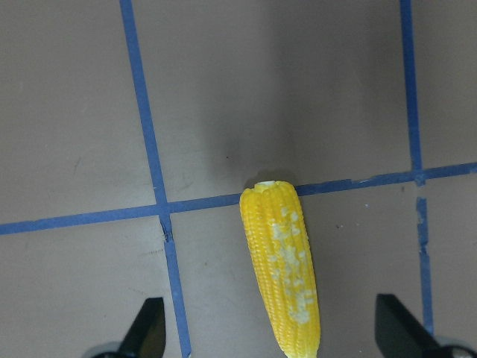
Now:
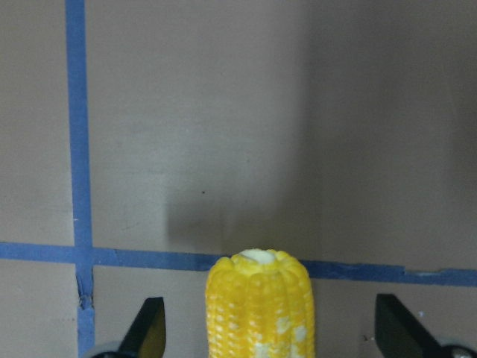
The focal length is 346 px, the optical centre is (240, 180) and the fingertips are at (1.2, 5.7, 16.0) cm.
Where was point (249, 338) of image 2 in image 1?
[268, 223]
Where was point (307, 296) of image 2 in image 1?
[295, 197]
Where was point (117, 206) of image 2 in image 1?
[178, 175]
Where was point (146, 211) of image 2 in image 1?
[196, 174]
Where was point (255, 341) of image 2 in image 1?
[271, 223]
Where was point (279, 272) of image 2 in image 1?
[278, 186]
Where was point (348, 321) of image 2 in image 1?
[325, 217]
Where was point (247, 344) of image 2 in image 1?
[268, 226]
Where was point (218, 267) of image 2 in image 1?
[245, 192]
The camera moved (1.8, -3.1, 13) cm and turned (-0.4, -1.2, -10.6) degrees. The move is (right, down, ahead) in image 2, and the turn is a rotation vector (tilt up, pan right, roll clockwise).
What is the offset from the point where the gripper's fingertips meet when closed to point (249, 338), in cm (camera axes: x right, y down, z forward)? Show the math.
Same point in image 1: (268, 223)
Lens distortion: small
Corrected for the turn = (268, 223) rotated by (0.4, 1.2, 10.6) degrees = (267, 226)
Shift in y = 226 - 338 = -112 px
Pixels from centre = 226 - 180 = 46 px
Depth = (focal length * move down - pixels from centre * move ahead) / shift = (346 * (-3.1) - 46 * 13) / (-112) = (-1072.6 - 598) / (-112) = -1670.6 / (-112) = 14.9 cm
Right of the camera = (x - centre x) * depth / focal length = (249 - 240) * 14.9 / 346 = 0.4 cm
Down from the camera = (y - centre y) * depth / focal length = (338 - 180) * 14.9 / 346 = 6.8 cm
Offset = (right, down, depth) - fingertips = (0.4, 6.8, 14.9) - (1.2, 5.7, 16.0) = (-0.8, 1.1, -1.1) cm
Would closing now pinch that exact spot? yes
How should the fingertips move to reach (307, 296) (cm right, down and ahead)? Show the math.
Same point in image 1: (295, 197)
Lens distortion: small
Corrected for the turn = (295, 197) rotated by (0.4, 1.2, 10.6) degrees = (299, 205)
Shift in y = 205 - 296 = -91 px
Pixels from centre = 205 - 180 = 25 px
Depth = (focal length * move down - pixels from centre * move ahead) / shift = (346 * (-3.1) - 25 * 13) / (-91) = (-1072.6 - 325) / (-91) = -1397.6 / (-91) = 15.4 cm
Right of the camera = (x - centre x) * depth / focal length = (307 - 240) * 15.4 / 346 = 3.0 cm
Down from the camera = (y - centre y) * depth / focal length = (296 - 180) * 15.4 / 346 = 5.2 cm
Offset = (right, down, depth) - fingertips = (3.0, 5.2, 15.4) - (1.2, 5.7, 16.0) = (1.8, -0.5, -0.6) cm
Would closing now pinch that exact spot? yes
